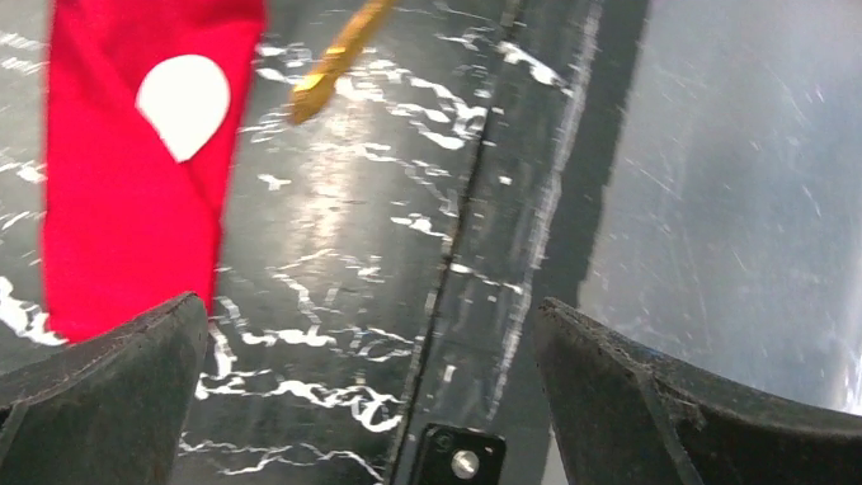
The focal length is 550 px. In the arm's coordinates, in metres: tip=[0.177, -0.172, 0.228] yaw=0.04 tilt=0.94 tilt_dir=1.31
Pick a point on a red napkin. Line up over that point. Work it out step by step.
Red napkin: pixel (159, 9)
Spot straight below the gripper: (245, 270)
Error right in the image ≈ -0.052 m
Error up in the image ≈ 0.150 m
Image right, in the arm's axes = (cos(yaw), sin(yaw)) = (cos(0.04), sin(0.04)) = (0.999, 0.040)
Image up, in the arm's axes = (-sin(yaw), cos(yaw)) = (-0.040, 0.999)
Move = error right · image right + error up · image up = -0.052 · (0.999, 0.040) + 0.150 · (-0.040, 0.999) = (-0.058, 0.148) m
Goal = tip + move = (0.177, -0.172) + (-0.058, 0.148) = (0.119, -0.024) m
Length of the move = √((-0.058)² + 0.148²) = 0.159 m
Lined up to begin with (within 0.02 m)? 0.159 ≥ 0.02, so no
